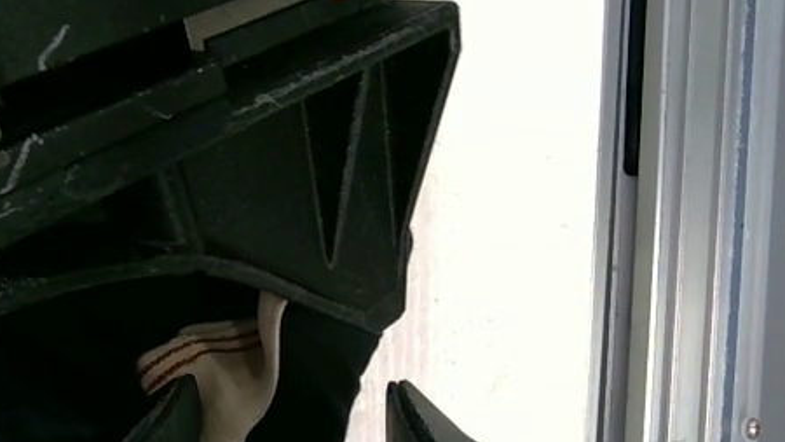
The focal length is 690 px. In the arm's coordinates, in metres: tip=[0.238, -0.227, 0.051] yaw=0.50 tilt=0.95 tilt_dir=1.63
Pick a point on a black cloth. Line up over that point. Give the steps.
Black cloth: at (34, 385)
Spot straight below the gripper: (267, 383)
Error right in the picture ≈ -0.050 m
Error up in the picture ≈ 0.002 m
Picture right, in the arm's axes = (cos(yaw), sin(yaw)) = (cos(0.50), sin(0.50)) = (0.878, 0.479)
Picture up, in the arm's axes = (-sin(yaw), cos(yaw)) = (-0.479, 0.878)
Move = error right × picture right + error up × picture up = -0.050 × (0.878, 0.479) + 0.002 × (-0.479, 0.878) = (-0.045, -0.022) m
New position = tip + move = (0.238, -0.227) + (-0.045, -0.022) = (0.193, -0.249) m
Length of the move = √((-0.045)² + (-0.022)²) = 0.050 m
Lined up to begin with (within 0.02 m)? 0.050 ≥ 0.02, so no
